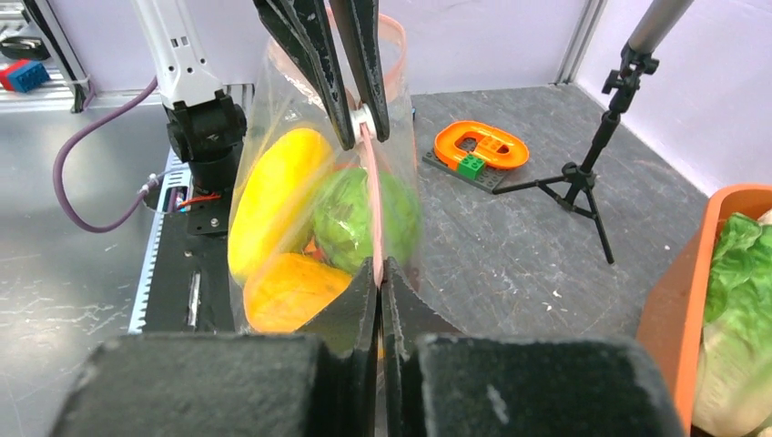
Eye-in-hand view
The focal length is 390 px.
> How long is a straight line from the fingertips to the food at column 274, row 205?
Something like 0.103 meters.
